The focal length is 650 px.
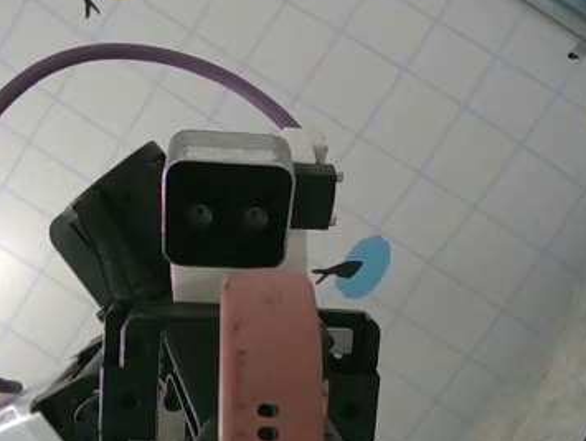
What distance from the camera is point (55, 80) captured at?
77.5cm

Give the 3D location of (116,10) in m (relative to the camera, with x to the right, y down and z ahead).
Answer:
(-0.214, -0.254, 0.767)

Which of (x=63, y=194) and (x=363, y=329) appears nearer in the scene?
(x=363, y=329)

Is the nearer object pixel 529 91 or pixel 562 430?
pixel 562 430

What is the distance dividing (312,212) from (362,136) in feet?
1.838

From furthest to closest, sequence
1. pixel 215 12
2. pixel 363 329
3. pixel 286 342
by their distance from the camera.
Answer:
pixel 215 12 > pixel 363 329 > pixel 286 342

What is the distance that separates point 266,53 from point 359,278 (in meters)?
0.292

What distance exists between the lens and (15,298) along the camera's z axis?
31.53 inches

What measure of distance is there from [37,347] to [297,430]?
80.7cm

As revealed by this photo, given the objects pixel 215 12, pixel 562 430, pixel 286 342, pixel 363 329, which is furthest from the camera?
pixel 215 12

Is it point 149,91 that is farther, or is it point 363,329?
point 149,91

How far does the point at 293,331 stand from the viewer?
87mm

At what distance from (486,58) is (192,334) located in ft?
2.154

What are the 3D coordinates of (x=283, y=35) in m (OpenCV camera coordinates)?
(-0.013, -0.221, 0.769)

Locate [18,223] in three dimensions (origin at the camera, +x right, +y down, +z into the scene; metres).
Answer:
(-0.345, 0.004, 0.792)

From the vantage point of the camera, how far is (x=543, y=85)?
771 millimetres

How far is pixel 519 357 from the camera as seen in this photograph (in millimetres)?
795

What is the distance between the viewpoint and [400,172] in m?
0.781

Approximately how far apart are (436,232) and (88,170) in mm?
431

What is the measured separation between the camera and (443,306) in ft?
2.600

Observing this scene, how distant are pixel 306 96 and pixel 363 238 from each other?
0.604ft

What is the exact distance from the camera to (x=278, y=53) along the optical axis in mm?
771

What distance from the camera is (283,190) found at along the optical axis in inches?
8.74
